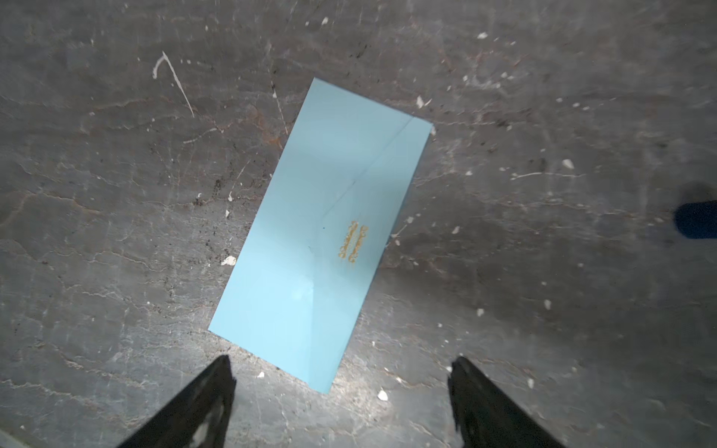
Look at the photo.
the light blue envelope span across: 4 inches.
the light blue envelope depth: 8 inches.
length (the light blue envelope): 9 inches.
